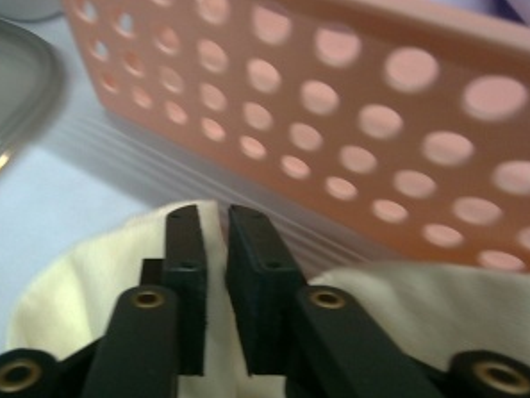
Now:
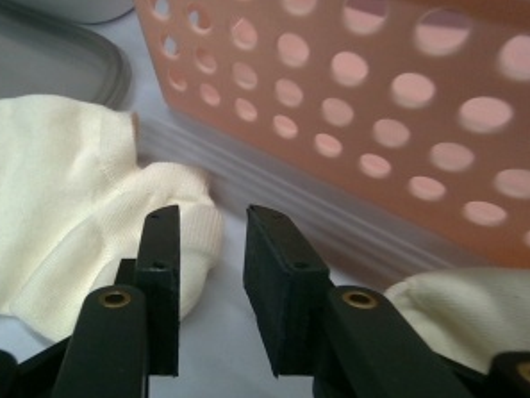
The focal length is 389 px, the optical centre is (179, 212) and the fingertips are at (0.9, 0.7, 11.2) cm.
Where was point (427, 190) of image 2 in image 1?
[340, 189]
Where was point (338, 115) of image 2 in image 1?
[258, 119]
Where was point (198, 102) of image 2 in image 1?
[132, 104]
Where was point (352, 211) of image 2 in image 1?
[277, 209]
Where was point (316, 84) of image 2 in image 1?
[236, 89]
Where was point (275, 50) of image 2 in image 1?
[196, 56]
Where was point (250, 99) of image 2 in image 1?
[179, 102]
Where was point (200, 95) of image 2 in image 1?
[133, 97]
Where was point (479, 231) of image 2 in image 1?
[386, 227]
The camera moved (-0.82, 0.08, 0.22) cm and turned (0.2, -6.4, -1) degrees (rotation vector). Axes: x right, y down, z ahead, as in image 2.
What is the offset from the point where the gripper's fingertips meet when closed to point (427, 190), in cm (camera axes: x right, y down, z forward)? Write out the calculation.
Match in image 1: (340, 189)
Lens distortion: small
Without the rotation = (340, 189) rotated by (-0.2, 6.4, 1) degrees = (394, 192)
Disparity in x = 394 - 427 = -33 px
Pixels from centre = 394 - 179 = 215 px
Depth = (focal length * move right - pixels from centre * move ahead) / disparity = (389 * (-0.82) - 215 * 0.22) / (-33) = (-318.98 - 47.3) / (-33) = -366.28 / (-33) = 11.1 cm
Right of the camera = (x - centre x) * depth / focal length = (427 - 179) * 11.1 / 389 = 7.1 cm
Down from the camera = (y - centre y) * depth / focal length = (190 - 212) * 11.1 / 389 = -0.6 cm
Offset = (right, down, depth) - fingertips = (7.1, -0.6, 11.1) - (0.9, 0.7, 11.2) = (6.2, -1.3, -0.1) cm
Between the fingers? no
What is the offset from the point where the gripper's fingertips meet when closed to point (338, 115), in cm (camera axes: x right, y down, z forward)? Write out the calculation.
Match in image 1: (258, 119)
Lens distortion: small
Without the rotation = (258, 119) rotated by (-0.2, 6.4, 1) degrees = (306, 119)
Disparity in x = 306 - 338 = -32 px
Pixels from centre = 306 - 179 = 127 px
Depth = (focal length * move right - pixels from centre * move ahead) / disparity = (389 * (-0.82) - 127 * 0.22) / (-32) = (-318.98 - 27.94) / (-32) = -346.92 / (-32) = 10.8 cm
Right of the camera = (x - centre x) * depth / focal length = (338 - 179) * 10.8 / 389 = 4.4 cm
Down from the camera = (y - centre y) * depth / focal length = (115 - 212) * 10.8 / 389 = -2.7 cm
Offset = (right, down, depth) - fingertips = (4.4, -2.7, 10.8) - (0.9, 0.7, 11.2) = (3.5, -3.4, -0.4) cm
Between the fingers? no
